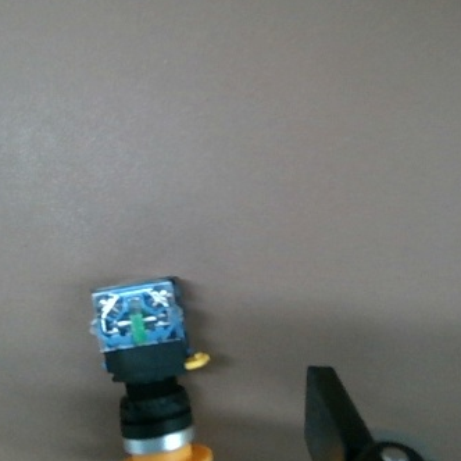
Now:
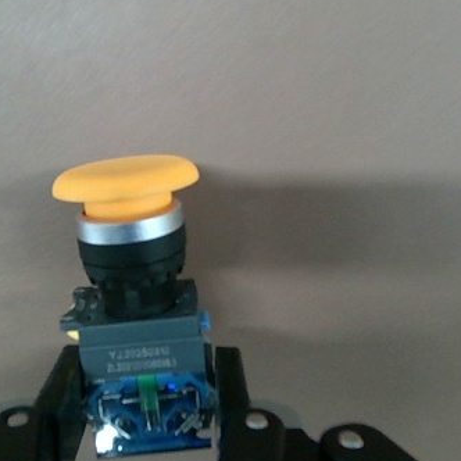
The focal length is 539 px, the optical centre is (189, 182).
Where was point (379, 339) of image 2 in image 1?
out of view
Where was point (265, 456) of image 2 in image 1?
on the gripper
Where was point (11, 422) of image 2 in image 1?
on the gripper
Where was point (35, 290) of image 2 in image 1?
out of view
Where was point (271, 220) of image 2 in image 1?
out of view
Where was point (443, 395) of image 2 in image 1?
out of view
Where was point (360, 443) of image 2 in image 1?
on the gripper
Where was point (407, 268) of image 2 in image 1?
out of view
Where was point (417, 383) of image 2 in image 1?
out of view
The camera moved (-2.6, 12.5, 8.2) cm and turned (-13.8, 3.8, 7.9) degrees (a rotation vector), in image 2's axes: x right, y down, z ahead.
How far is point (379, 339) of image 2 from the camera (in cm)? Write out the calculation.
Match in image 1: out of view, so can't triangulate
Depth ≈ 19.0 cm
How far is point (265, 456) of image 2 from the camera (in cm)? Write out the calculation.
Match in image 1: it moves with the camera, so can't triangulate
Depth ≈ 10.4 cm
